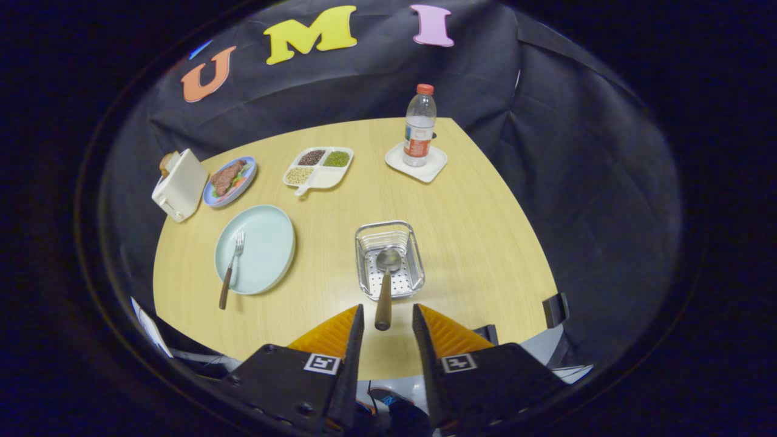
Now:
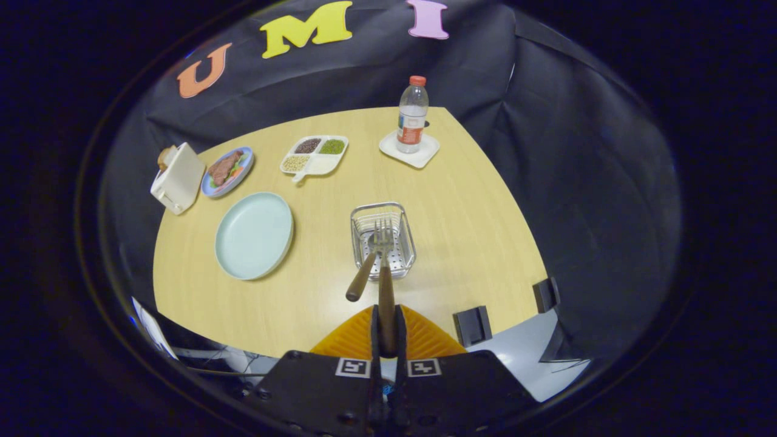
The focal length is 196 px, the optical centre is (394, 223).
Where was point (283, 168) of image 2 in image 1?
[286, 180]
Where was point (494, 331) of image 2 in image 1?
hidden
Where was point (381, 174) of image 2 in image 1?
[387, 188]
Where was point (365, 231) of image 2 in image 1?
[370, 249]
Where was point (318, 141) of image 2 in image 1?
[322, 152]
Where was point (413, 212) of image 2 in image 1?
[420, 228]
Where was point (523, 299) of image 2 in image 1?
[533, 315]
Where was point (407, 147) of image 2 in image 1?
[413, 160]
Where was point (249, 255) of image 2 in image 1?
[250, 269]
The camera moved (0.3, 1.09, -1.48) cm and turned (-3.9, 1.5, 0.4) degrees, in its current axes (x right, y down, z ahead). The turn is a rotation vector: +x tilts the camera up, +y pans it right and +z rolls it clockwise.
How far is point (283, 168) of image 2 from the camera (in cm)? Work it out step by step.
Match in image 1: (286, 180)
Lens distortion: too large to triangulate
Depth ≈ 41.8 cm
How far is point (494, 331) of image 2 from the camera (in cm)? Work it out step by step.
Match in image 1: hidden, so can't triangulate
Depth ≈ 25.1 cm
